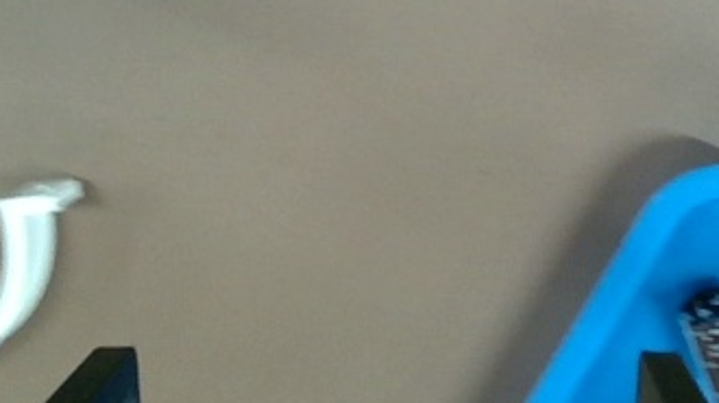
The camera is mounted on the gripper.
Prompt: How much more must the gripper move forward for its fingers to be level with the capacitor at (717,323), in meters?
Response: approximately 0.187 m

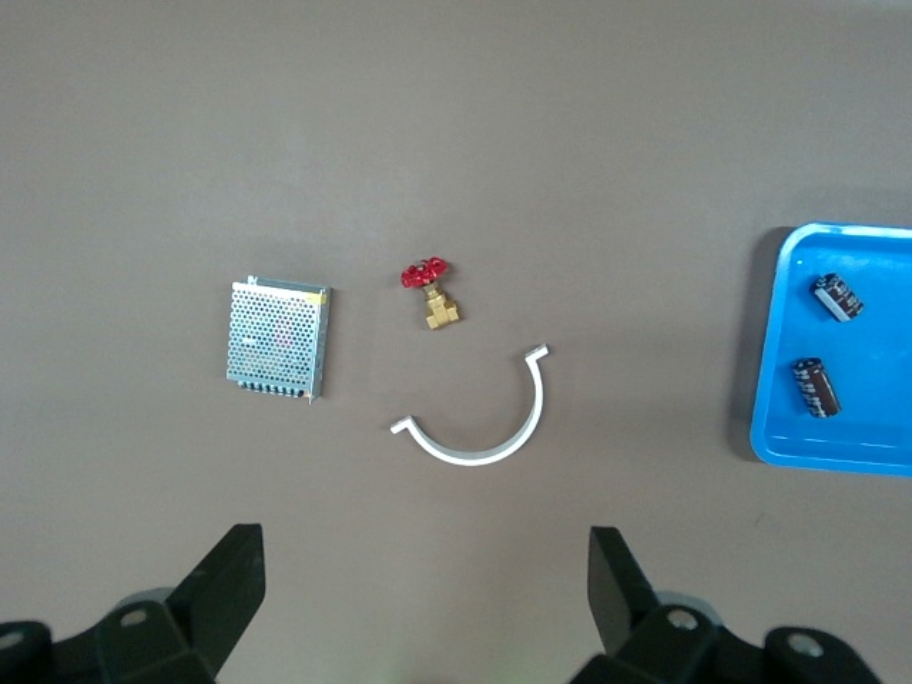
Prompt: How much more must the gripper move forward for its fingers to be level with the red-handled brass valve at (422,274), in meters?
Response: approximately 0.432 m

